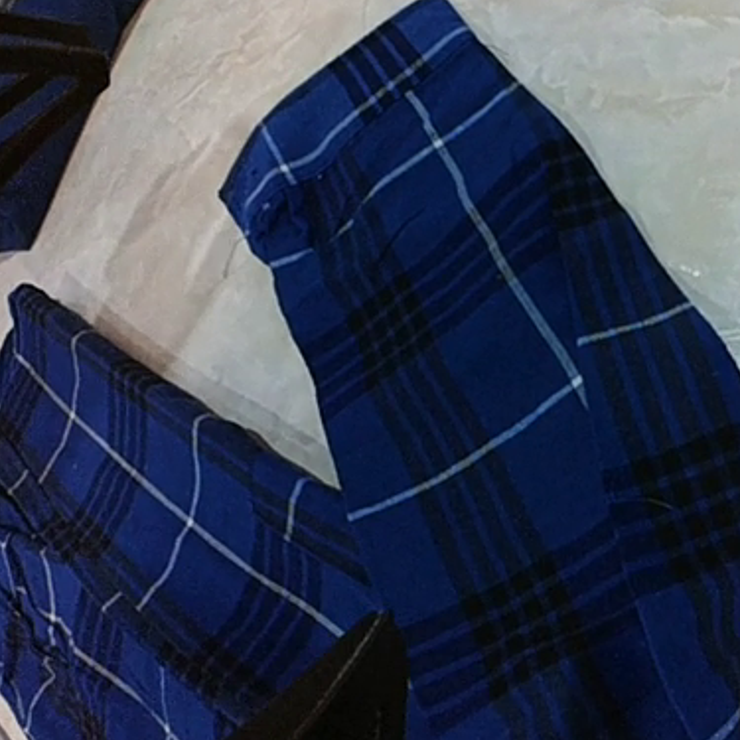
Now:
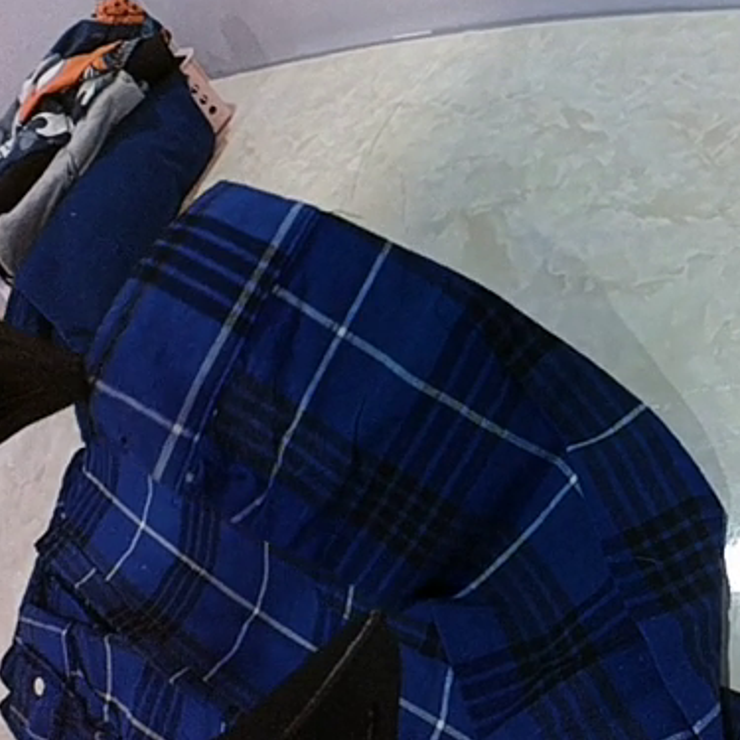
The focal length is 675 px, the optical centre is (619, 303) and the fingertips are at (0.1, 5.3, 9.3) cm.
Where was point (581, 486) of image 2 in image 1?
[585, 392]
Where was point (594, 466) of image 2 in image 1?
[608, 368]
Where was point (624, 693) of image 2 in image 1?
[617, 695]
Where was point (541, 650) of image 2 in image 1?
[502, 606]
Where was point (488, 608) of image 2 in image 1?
[431, 547]
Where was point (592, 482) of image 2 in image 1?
[602, 389]
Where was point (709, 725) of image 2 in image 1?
out of view
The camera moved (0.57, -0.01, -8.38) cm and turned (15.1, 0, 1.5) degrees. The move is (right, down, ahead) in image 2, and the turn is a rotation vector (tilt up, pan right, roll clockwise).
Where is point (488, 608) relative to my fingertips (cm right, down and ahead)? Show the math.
In image 1: (431, 547)
Lens distortion: too large to triangulate
Depth: about 26.2 cm
Right of the camera: about -5.5 cm
Down from the camera: about 12.9 cm
From the fingertips = (right, down, depth) - fingertips = (-5.5, 12.9, 26.2) - (0.1, 5.3, 9.3) = (-5.6, 7.6, 16.9) cm
Would the fingertips close on that exact spot? no
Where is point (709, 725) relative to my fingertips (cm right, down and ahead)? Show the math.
In image 1: out of view, so can't triangulate
Depth: about 19.4 cm
Right of the camera: about 3.0 cm
Down from the camera: about 14.1 cm
From the fingertips = (right, down, depth) - fingertips = (3.0, 14.1, 19.4) - (0.1, 5.3, 9.3) = (2.9, 8.8, 10.1) cm
Would the fingertips close on that exact spot? no
